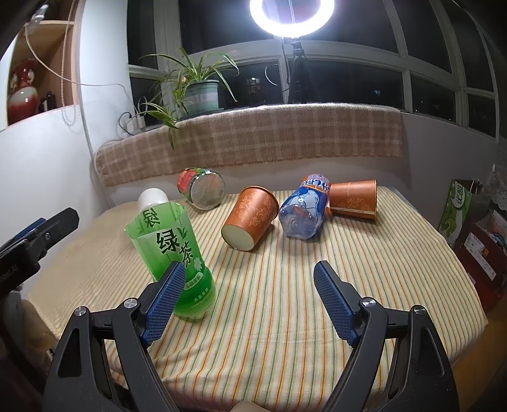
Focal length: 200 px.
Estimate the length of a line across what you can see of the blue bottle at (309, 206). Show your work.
Physical size: about 6.3 cm
Opposite edges: (284, 200), (325, 210)
Apparent size = sqrt((325 - 284)^2 + (210 - 200)^2) = 42 px
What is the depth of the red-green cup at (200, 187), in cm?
40.0
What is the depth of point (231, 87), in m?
1.034
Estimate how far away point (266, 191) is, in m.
0.305
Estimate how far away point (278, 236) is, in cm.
30.5
